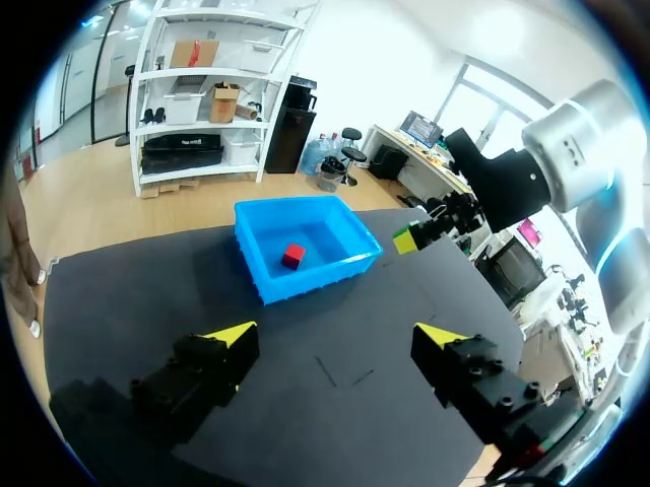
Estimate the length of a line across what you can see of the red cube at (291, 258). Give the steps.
True size ≈ 4.2 cm
Edge pixels: (287, 267), (298, 245)
Size in the image = sqrt((298 - 287)^2 + (267 - 245)^2) = 25 px
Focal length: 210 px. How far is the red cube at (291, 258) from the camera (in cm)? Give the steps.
Distance from the camera = focal length * true size / size in the image = 210 * 4.2 / 25 = 35.3 cm
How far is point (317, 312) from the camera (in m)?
0.33
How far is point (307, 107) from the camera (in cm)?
163.4
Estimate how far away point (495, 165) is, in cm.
14.1
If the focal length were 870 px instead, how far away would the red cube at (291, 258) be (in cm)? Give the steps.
Distance from the camera = focal length * true size / size in the image = 870 * 4.2 / 25 = 146.2 cm
